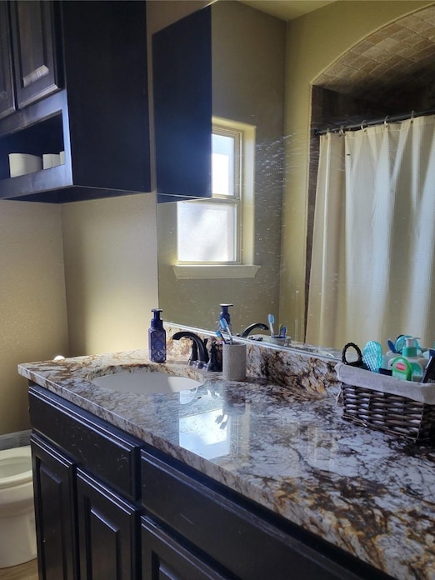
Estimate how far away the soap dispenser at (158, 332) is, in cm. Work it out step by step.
Opposite edges: (156, 308), (157, 363)
Actual span across the view ≈ 19.7 cm
Span in pixels = √((157 − 156)² + (363 − 308)²) = 55 px
Focal length ≈ 500 px
Depth = focal length × actual span / span in pixels = 500 × 19.7 / 55 = 179.1 cm
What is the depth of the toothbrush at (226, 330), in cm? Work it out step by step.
Opposite edges: (222, 318), (230, 343)
Actual span across the view ≈ 8.8 cm
Span in pixels = √((230 − 222)² + (343 − 318)²) = 26 px
Depth = focal length × actual span / span in pixels = 500 × 8.8 / 26 = 169.2 cm
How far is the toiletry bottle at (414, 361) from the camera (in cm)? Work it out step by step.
Opposite edges: (406, 337), (422, 380)
Actual span across the view ≈ 10.3 cm
Span in pixels = √((422 − 406)² + (380 − 337)²) = 46 px
Depth = focal length × actual span / span in pixels = 500 × 10.3 / 46 = 112.0 cm
